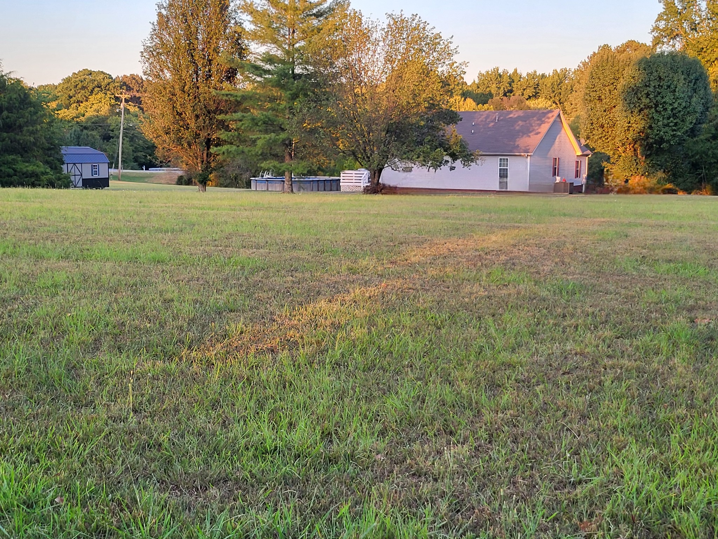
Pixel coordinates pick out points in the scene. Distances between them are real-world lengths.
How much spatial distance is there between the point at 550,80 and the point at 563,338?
239ft

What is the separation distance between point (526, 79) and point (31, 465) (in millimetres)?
79425

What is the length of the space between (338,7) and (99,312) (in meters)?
24.5

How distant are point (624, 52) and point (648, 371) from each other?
38.7 m

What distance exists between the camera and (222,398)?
103 inches

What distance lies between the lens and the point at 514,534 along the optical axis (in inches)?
66.9

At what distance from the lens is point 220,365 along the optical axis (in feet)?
9.90

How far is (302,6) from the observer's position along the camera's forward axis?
24656 mm

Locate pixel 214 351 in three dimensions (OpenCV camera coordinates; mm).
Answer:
(-845, 475, 3254)

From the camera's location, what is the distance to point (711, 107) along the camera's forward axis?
3256cm

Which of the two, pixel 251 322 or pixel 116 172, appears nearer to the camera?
pixel 251 322

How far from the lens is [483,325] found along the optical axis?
12.9ft

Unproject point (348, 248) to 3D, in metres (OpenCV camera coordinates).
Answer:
(-0.14, -0.28, 7.39)

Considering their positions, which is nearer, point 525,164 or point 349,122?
point 349,122

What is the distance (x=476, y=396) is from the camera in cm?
267

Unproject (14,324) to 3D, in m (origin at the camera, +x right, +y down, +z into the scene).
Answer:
(-2.19, 0.35, 3.56)

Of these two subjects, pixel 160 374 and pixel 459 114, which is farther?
pixel 459 114

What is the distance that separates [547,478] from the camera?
1997mm

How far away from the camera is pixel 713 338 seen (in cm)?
370

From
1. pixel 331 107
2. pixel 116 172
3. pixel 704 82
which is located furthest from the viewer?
pixel 116 172

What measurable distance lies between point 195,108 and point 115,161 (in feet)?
124

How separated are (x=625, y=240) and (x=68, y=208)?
1077 cm

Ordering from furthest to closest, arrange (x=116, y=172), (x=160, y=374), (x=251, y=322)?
(x=116, y=172)
(x=251, y=322)
(x=160, y=374)
